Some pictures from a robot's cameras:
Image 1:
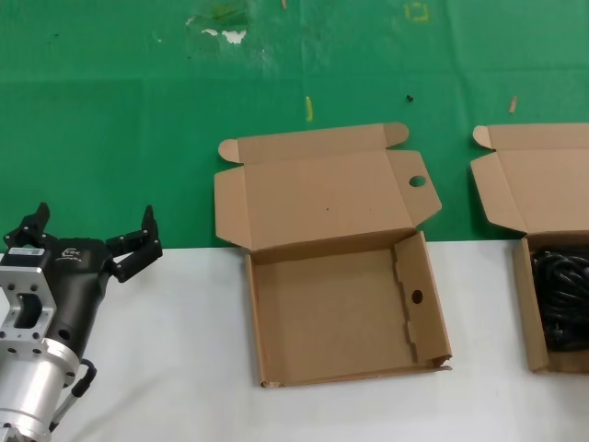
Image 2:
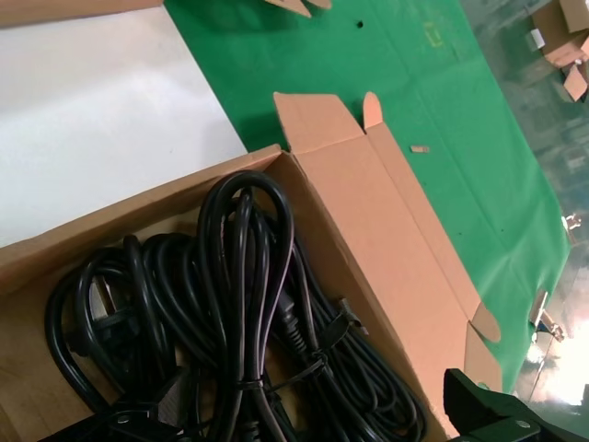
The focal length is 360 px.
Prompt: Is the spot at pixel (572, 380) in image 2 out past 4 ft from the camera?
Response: yes

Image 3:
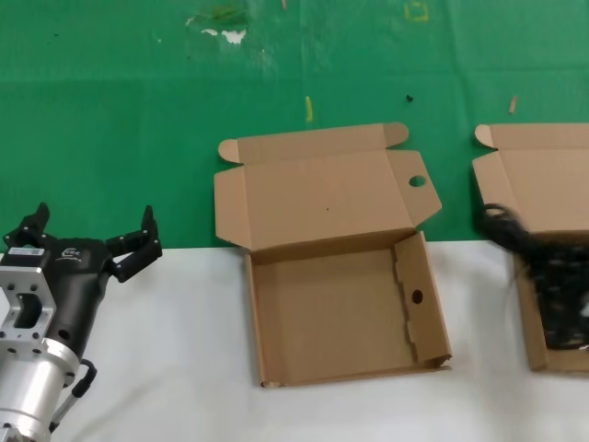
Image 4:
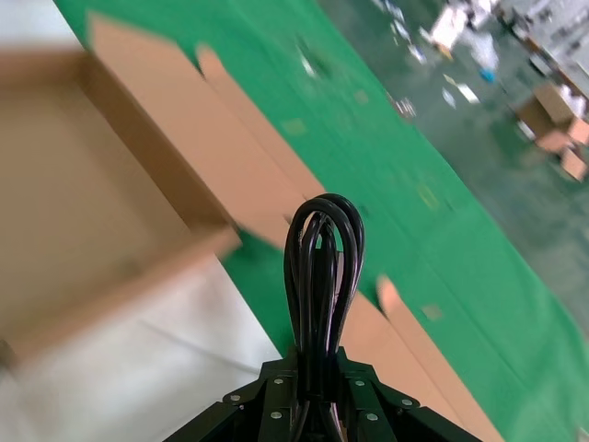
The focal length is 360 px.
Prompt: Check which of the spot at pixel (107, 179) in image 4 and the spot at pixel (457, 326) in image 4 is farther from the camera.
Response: the spot at pixel (457, 326) in image 4

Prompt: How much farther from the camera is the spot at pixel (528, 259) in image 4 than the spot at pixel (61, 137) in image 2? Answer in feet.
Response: 7 ft

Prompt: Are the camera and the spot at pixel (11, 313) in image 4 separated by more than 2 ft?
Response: no

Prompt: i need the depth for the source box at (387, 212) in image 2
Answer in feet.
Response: 1 ft

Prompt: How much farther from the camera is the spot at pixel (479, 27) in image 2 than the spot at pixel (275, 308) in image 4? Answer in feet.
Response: 7 ft

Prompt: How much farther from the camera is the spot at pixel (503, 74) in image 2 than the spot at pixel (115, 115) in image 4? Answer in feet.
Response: 8 ft

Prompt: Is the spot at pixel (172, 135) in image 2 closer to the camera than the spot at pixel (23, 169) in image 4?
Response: yes

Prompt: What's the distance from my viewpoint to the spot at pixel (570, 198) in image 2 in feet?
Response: 9 ft

